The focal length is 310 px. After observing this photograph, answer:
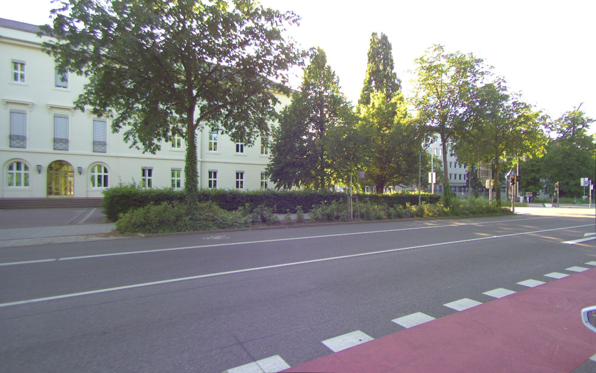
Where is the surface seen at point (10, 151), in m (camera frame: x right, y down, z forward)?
(-23.47, -2.88, 24.75)

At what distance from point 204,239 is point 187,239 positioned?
1.66ft

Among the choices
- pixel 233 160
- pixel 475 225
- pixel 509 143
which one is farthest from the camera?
pixel 233 160

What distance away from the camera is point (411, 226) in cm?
1314

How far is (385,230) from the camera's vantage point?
11555 millimetres

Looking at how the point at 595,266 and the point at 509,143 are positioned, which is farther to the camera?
the point at 509,143

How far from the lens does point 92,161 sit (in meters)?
27.6

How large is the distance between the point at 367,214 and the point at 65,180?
26172mm

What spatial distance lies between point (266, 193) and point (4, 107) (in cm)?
2301

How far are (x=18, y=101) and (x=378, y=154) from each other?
30.5m

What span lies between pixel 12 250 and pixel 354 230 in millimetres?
10184

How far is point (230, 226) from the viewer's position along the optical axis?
12406 millimetres

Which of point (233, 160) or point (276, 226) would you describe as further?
point (233, 160)

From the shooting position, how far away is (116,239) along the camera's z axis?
9441 millimetres

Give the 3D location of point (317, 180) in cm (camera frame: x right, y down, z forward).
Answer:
(143, -63, 2498)

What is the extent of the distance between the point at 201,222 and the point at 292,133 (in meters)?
14.6

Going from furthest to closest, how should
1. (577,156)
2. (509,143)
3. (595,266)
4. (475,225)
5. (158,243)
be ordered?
(577,156) → (509,143) → (475,225) → (158,243) → (595,266)

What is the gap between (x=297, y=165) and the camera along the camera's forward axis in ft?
82.2

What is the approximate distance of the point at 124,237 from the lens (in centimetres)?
1013

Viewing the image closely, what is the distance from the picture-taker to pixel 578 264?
6.35 meters

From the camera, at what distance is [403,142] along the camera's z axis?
22.7 m

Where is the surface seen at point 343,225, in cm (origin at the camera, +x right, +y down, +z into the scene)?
(193, 157, 1374)

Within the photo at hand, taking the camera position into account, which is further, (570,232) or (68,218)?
(68,218)
